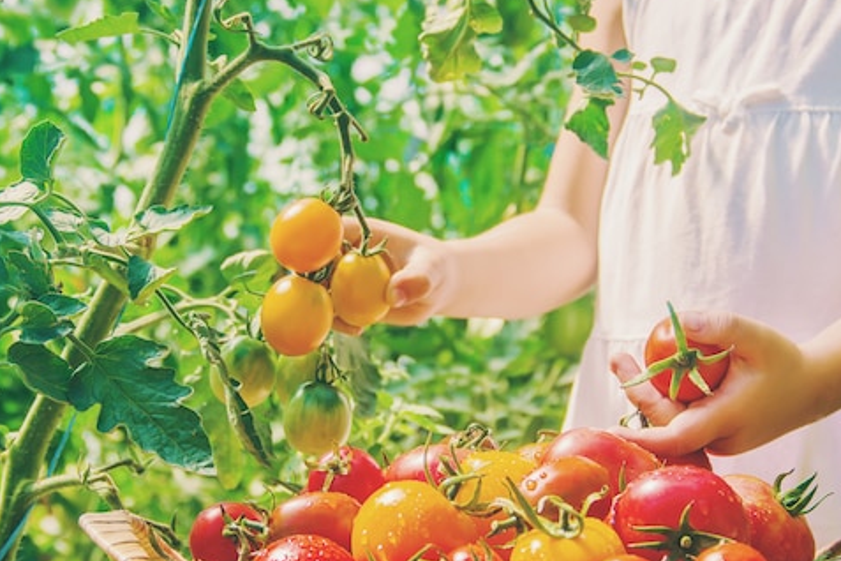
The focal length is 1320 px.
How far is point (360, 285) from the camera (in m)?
1.067
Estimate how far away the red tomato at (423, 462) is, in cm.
93.9
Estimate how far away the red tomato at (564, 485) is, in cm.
83.9
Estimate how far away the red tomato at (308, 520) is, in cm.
88.1
